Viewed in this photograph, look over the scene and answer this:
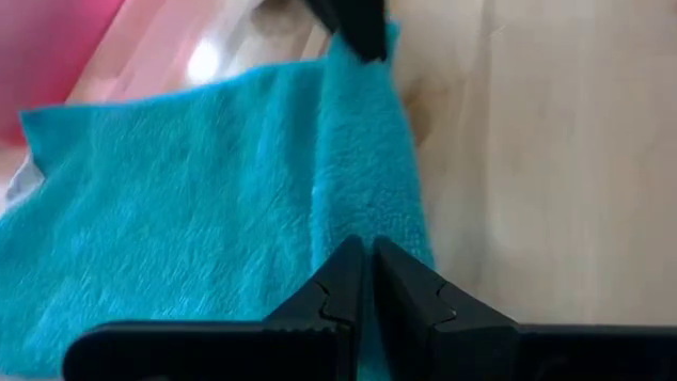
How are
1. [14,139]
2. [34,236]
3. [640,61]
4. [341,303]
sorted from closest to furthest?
[341,303], [640,61], [34,236], [14,139]

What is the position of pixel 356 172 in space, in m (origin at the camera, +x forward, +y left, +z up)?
(0.120, -0.006, 0.006)

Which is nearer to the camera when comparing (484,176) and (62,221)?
(484,176)

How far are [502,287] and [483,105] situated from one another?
0.219ft

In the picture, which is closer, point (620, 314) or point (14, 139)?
point (620, 314)

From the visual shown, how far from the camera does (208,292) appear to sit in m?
0.126

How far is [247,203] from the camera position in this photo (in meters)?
0.135

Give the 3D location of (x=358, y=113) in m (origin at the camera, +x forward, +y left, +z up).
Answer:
(0.130, -0.007, 0.029)

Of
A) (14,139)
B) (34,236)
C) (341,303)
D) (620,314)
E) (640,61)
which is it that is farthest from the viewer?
(14,139)

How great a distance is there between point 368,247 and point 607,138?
0.087m

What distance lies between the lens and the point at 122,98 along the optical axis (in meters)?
0.188

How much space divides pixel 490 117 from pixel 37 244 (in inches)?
7.88

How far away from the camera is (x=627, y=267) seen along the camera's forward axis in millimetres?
98

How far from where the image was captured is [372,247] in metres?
0.108

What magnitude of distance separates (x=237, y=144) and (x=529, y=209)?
11.5 cm

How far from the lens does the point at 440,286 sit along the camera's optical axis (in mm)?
72

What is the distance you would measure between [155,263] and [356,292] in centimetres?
10.3

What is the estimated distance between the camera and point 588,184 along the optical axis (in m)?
0.109

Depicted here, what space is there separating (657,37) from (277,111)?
14.2 cm

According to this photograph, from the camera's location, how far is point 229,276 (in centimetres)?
12.6

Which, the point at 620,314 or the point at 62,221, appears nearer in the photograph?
the point at 620,314

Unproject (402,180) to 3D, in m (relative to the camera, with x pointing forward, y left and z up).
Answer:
(0.117, -0.022, 0.003)

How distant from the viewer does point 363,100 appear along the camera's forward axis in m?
0.132
